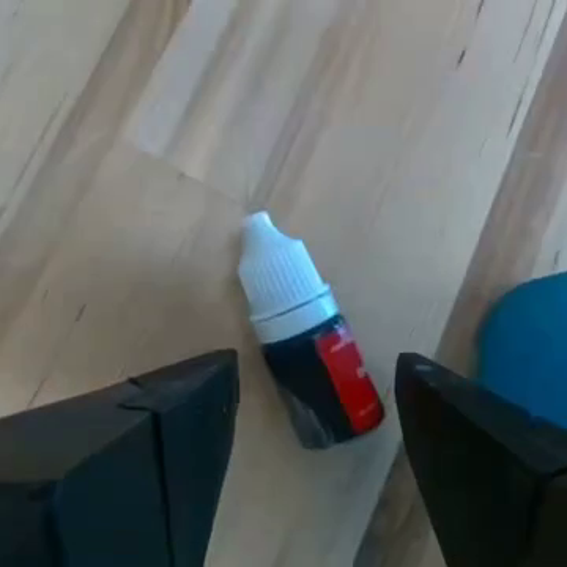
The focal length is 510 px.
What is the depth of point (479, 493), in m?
0.072
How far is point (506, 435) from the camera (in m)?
0.068
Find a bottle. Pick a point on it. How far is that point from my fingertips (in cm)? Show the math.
Where the fingertips would meet: at (322, 371), depth ~ 10.9 cm
Bottle: at (301, 328), depth ~ 9.6 cm
Ahead = object depth - fingertip depth = 9.6 - 10.9 = -1.3 cm
Right of the fingertips ~ -0.5 cm
Down from the fingertips ~ -1.0 cm
Total distance = sqrt(ahead**2 + right**2 + down**2) = sqrt((-1.3)**2 + (-0.5)**2 + (-1.0)**2) = 1.7 cm
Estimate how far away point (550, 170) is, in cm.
12.3
